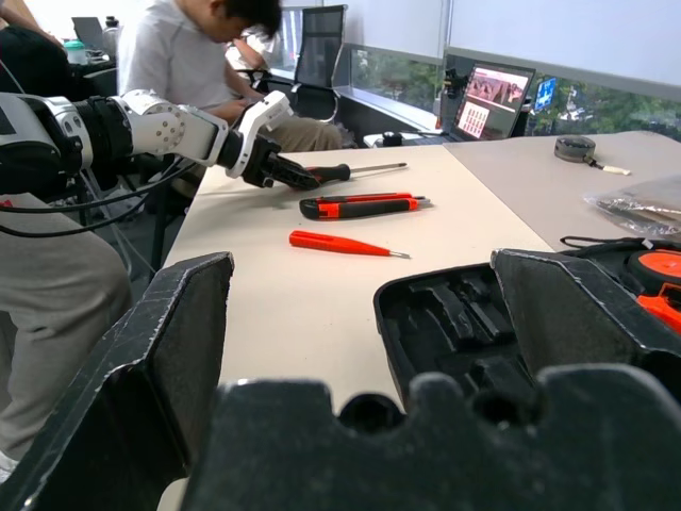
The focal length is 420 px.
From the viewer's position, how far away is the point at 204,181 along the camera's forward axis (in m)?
0.668

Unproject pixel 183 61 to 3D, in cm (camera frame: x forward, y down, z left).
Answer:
(105.5, -48.6, 38.4)

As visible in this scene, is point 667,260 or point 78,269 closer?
point 667,260

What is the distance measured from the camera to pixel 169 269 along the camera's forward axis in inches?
3.10

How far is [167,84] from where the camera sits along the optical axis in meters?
1.048

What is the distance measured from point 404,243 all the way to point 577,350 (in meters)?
0.409

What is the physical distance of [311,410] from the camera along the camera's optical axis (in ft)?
0.163

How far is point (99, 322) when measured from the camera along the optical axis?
682mm

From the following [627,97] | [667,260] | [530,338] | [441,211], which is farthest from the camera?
[627,97]

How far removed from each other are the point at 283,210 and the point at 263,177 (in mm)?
51

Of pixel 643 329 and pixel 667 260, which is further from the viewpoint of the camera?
pixel 667 260

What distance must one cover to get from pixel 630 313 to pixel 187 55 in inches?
47.02

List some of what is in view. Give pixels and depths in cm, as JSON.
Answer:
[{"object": "seated person", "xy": [213, 59], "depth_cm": 111.1}]

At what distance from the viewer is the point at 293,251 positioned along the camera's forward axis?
468 mm

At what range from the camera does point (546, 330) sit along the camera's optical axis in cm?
7.8

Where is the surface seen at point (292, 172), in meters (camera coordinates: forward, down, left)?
(0.565, -0.108, 0.058)

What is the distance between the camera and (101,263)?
0.661 meters

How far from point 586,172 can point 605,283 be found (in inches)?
27.10
